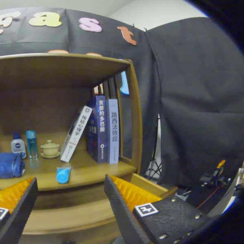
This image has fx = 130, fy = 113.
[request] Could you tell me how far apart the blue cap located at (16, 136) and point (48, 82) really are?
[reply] Approximately 0.312m.
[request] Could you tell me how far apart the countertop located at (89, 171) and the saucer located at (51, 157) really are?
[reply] Approximately 0.208m.
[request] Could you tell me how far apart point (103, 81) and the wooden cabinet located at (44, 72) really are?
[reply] Approximately 0.282m.
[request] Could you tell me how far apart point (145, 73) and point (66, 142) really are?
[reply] Approximately 0.968m.
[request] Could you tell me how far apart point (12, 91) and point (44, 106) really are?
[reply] Approximately 0.186m.
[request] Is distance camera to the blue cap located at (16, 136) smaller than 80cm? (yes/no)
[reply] yes
